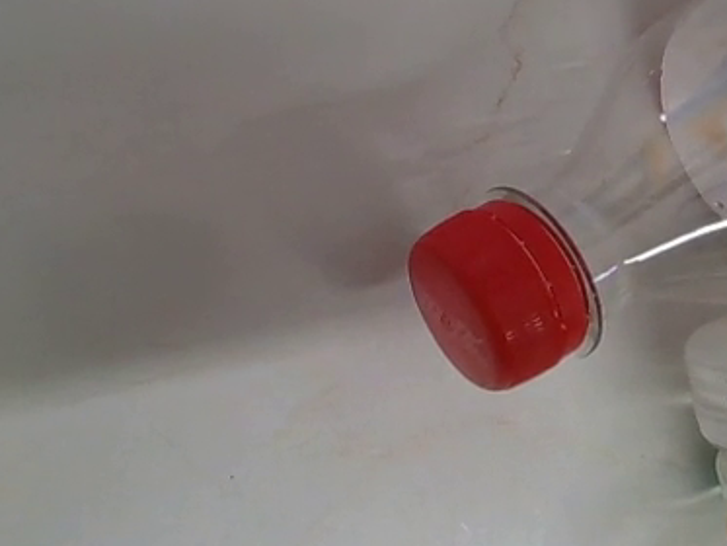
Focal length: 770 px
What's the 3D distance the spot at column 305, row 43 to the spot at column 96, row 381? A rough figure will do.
~8 cm
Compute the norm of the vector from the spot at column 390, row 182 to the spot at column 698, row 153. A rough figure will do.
~6 cm
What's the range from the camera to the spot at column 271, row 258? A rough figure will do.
~15 cm
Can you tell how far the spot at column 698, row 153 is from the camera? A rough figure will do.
~16 cm
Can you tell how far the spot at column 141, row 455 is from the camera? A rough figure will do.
~15 cm
